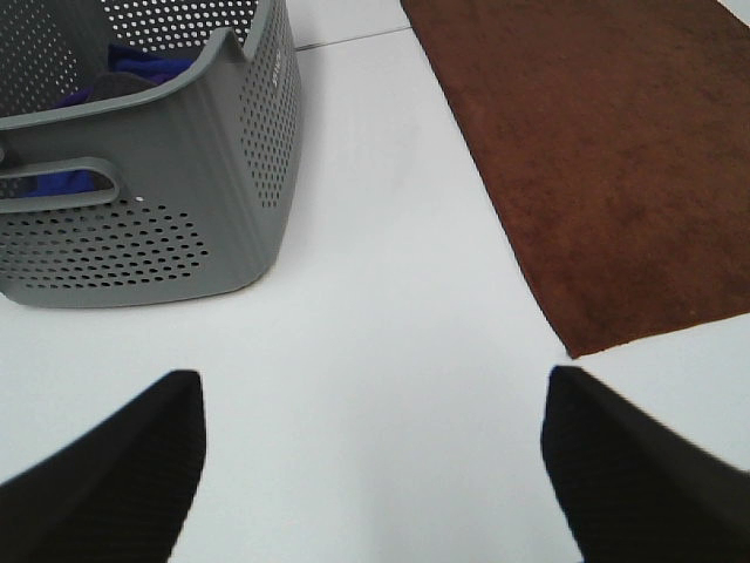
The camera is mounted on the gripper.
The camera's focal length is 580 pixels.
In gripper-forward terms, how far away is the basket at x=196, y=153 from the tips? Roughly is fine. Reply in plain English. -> The basket lies ahead of the gripper tips, along the gripper axis, by 25 centimetres.
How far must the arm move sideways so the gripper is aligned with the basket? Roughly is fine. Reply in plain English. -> The horizontal offset in the image from the tool tip to the basket is 10 centimetres left.
